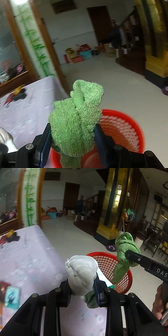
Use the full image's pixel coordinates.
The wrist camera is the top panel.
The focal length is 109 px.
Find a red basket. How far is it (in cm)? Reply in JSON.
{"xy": [126, 131], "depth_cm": 24.9}
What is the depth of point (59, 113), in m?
0.111
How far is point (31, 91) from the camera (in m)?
0.705
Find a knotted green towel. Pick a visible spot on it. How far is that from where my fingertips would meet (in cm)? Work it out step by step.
Where the fingertips would meet: at (73, 127), depth ≈ 12.9 cm
Knotted green towel: at (76, 122), depth ≈ 10.4 cm
Forward = object depth - fingertip depth = 10.4 - 12.9 = -2.5 cm
Right of the fingertips ≈ 0.3 cm
Down from the fingertips ≈ -1.3 cm
Distance = sqrt(forward^2 + right^2 + down^2) = sqrt((-2.5)^2 + 0.3^2 + (-1.3)^2) = 2.8 cm
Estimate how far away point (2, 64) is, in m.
1.037
